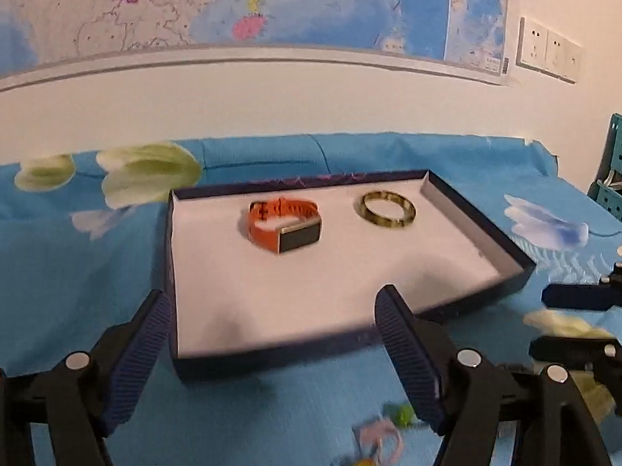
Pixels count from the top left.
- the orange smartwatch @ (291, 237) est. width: 6.2 cm
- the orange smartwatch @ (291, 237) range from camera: 27.4 cm
